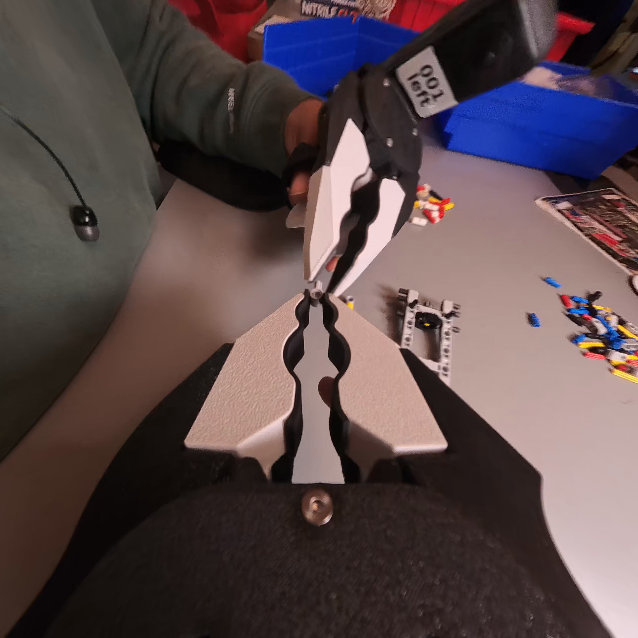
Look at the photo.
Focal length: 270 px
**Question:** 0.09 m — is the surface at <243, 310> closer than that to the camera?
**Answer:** no

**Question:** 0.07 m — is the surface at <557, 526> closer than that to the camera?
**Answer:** no

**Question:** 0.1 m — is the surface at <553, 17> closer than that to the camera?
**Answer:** no

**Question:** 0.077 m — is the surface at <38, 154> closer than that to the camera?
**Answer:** no

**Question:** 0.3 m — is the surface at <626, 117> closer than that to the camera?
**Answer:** no

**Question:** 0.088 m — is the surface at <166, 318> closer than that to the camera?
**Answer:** no

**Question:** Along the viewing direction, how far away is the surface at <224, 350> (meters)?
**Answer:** 0.093 m

